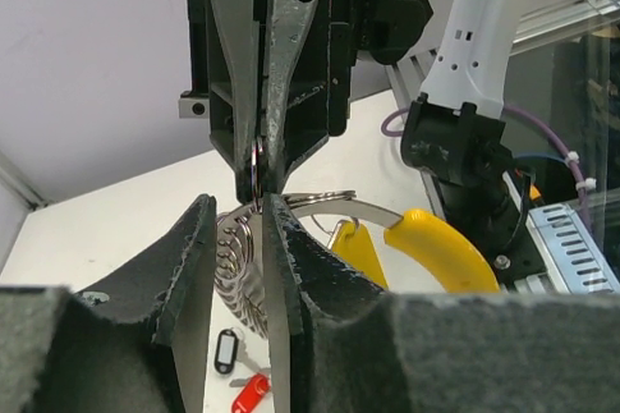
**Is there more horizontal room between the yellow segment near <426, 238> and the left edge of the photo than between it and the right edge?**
Yes.

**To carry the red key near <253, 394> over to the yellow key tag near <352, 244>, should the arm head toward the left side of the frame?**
No.

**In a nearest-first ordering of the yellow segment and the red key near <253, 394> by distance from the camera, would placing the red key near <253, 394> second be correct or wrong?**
Correct.

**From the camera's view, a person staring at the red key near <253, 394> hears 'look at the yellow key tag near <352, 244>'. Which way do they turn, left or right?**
Right.

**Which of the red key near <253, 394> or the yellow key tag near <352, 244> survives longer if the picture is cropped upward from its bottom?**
The yellow key tag.

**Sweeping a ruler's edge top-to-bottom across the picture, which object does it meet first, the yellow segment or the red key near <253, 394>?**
The yellow segment.

